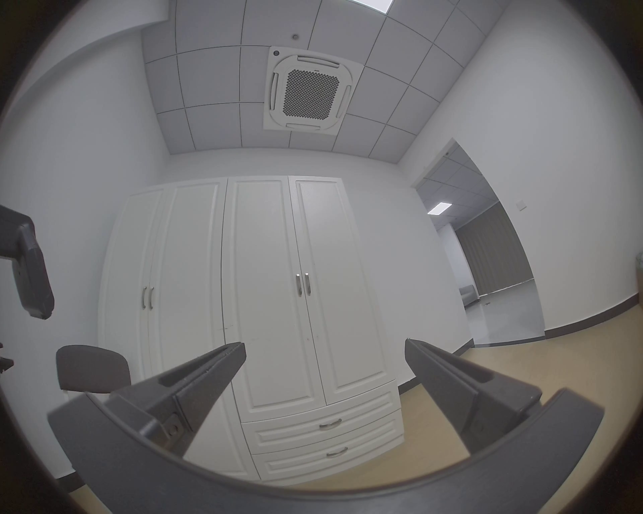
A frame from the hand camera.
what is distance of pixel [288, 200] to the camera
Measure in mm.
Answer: 1021
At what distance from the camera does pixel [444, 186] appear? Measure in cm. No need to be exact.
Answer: 325
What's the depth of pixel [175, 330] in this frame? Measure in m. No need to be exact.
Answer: 0.60
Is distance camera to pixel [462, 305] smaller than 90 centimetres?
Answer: Nope.
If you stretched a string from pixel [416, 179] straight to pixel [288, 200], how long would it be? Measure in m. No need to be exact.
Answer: 2.27
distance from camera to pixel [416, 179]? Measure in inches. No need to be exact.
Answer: 91
